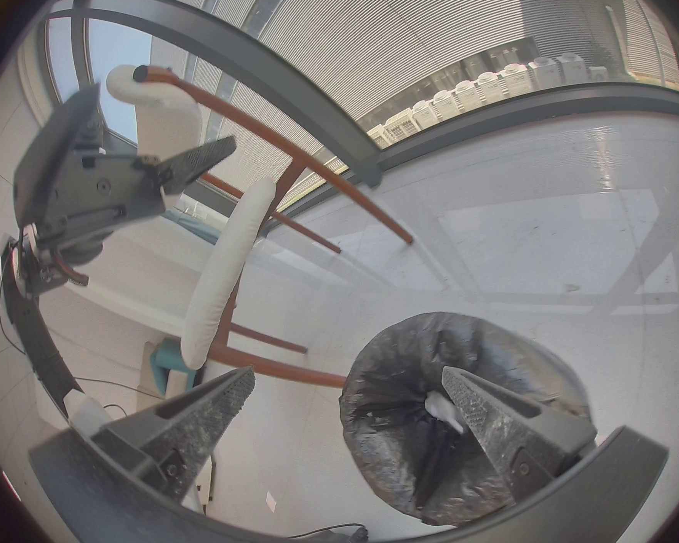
Depth comparison between point column 388, row 269 and point column 255, row 351: which is farther?
=> point column 255, row 351
How far away from the viewer does point column 340, row 105 sit, in inches? Just the number.
=> 26.6
Which object, point column 506, row 132 or point column 528, row 261, has more distance to the camera?
=> point column 506, row 132
How far does point column 304, row 220 lie from the point of view of this shot, in inches? Just the number.
=> 51.0
In this photo, does point column 416, row 187 lie less than 20 in from the point the shot was taken from? Yes or no?
=> No.
Point column 304, row 220 is how far from point column 255, row 351, in inches? Just the number.
=> 34.6
